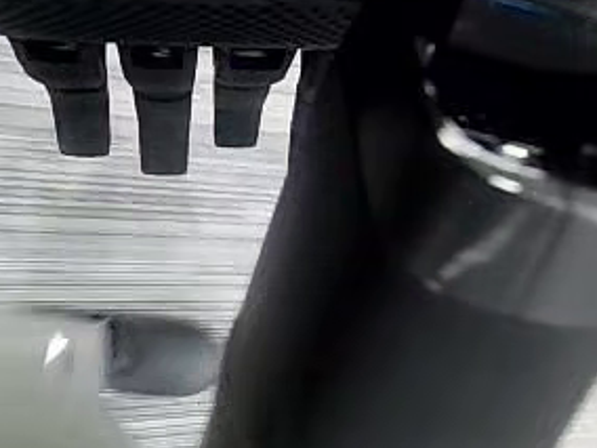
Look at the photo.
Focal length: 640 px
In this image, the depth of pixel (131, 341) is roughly 57 centimetres.
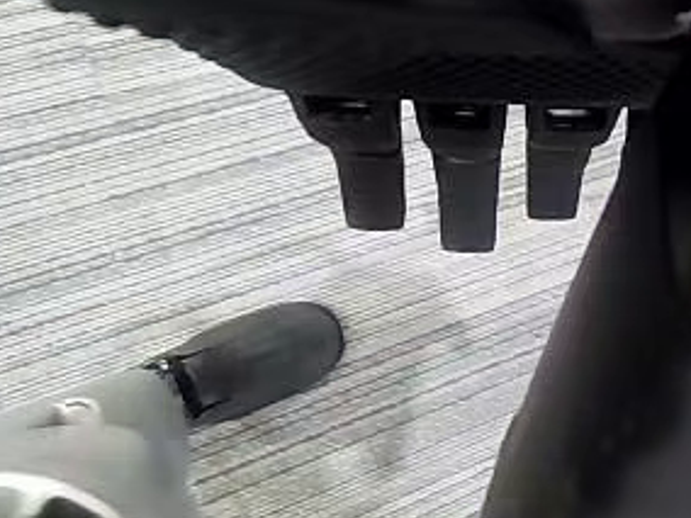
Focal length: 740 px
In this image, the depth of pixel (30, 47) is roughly 67 centimetres.
